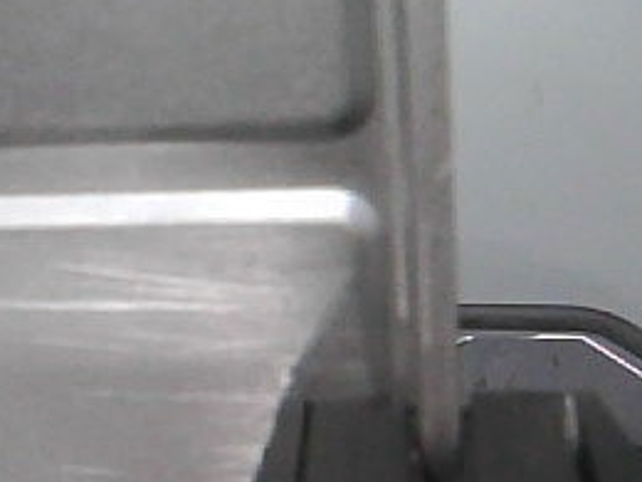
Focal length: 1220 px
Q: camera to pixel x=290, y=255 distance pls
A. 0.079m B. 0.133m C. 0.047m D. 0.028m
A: B.
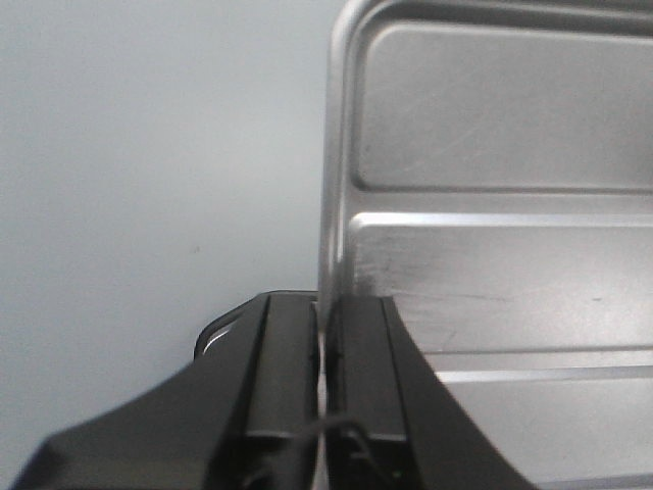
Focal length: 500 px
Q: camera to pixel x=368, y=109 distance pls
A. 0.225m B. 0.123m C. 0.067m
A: B.
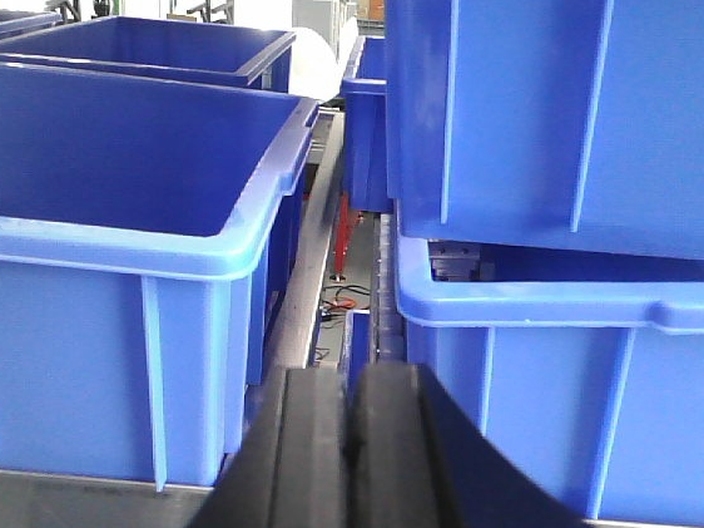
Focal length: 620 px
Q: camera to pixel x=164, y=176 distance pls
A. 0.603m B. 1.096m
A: A.
